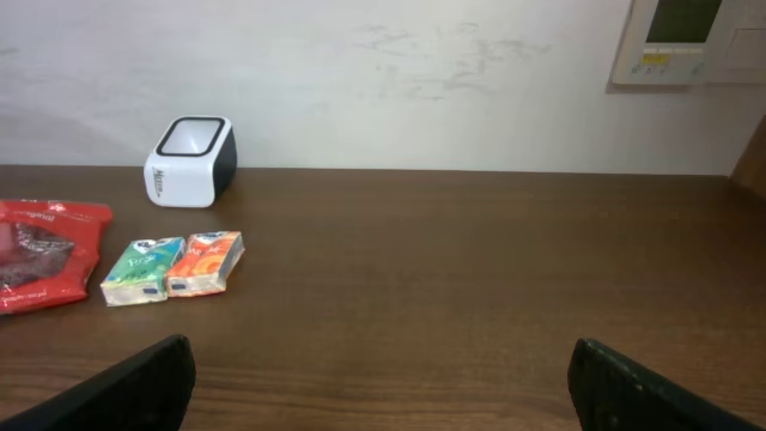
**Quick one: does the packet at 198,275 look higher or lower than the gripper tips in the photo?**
Higher.

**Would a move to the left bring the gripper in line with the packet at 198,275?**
Yes.

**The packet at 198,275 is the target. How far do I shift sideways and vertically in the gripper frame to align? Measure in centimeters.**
16.6 centimeters to the left, 12.5 centimeters down.

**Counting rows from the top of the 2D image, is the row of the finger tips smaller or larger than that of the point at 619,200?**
Larger.

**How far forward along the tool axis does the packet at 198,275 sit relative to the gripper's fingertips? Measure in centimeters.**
About 22.2 centimeters.

